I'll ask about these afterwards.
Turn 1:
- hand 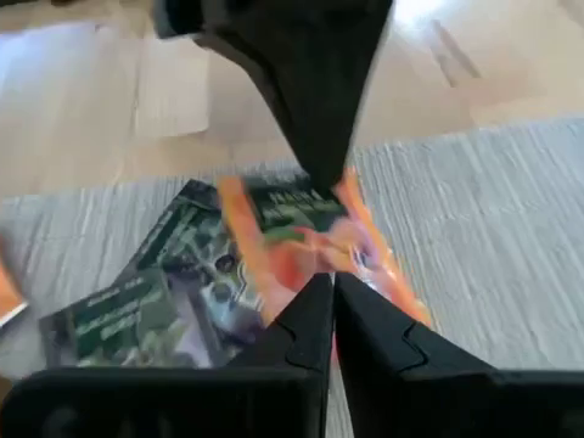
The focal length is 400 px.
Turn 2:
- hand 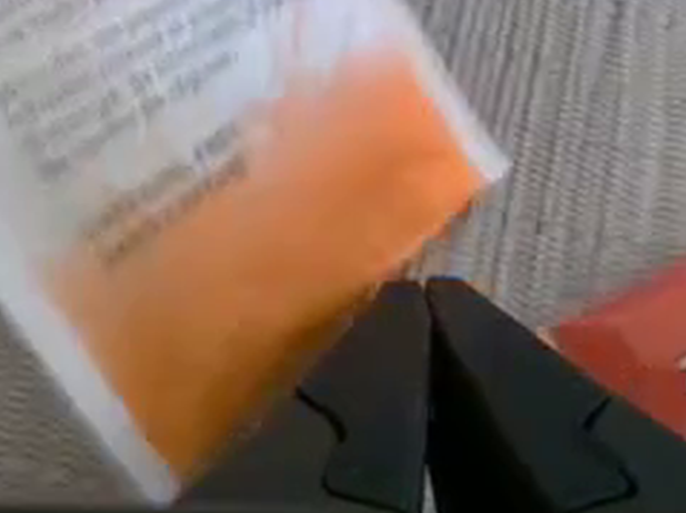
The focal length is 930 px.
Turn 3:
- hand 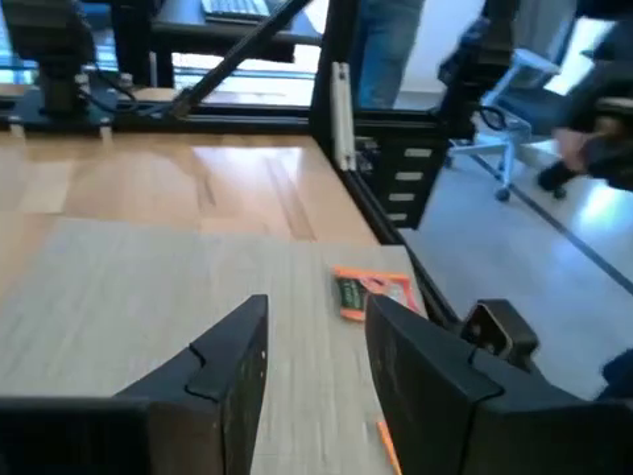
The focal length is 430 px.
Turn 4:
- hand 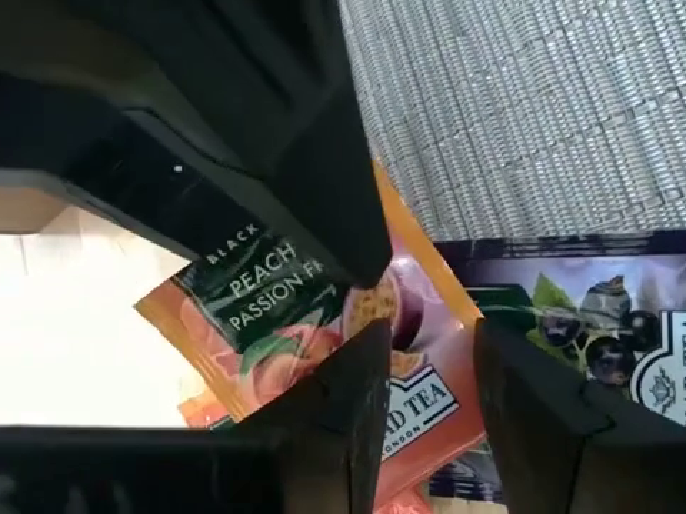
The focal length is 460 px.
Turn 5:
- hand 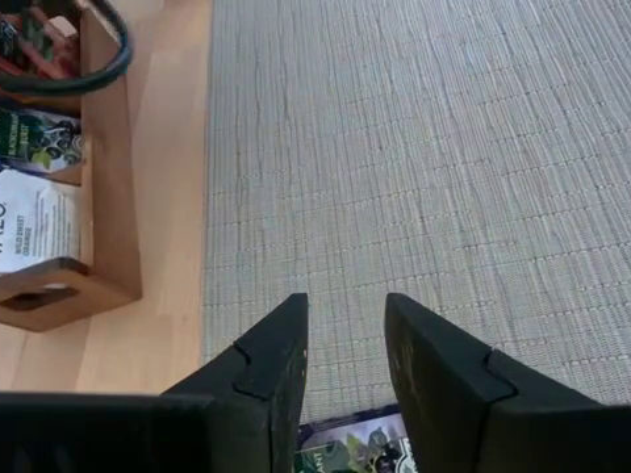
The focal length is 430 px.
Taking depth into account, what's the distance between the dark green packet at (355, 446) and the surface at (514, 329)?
4.0 in
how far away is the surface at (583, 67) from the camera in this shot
11.1 in
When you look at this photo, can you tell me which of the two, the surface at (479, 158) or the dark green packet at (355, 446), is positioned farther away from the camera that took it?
The surface at (479, 158)
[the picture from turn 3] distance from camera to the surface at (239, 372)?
2.6 in
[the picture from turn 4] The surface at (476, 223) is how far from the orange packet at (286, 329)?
2.0 in
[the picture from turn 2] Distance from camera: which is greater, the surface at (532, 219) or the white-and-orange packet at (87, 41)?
The surface at (532, 219)
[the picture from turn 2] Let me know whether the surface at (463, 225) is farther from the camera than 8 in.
Nope
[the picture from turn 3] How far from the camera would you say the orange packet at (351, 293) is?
15.6 in
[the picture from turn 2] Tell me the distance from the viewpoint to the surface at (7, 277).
3.4 in
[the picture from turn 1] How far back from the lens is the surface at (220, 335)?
6.0 in
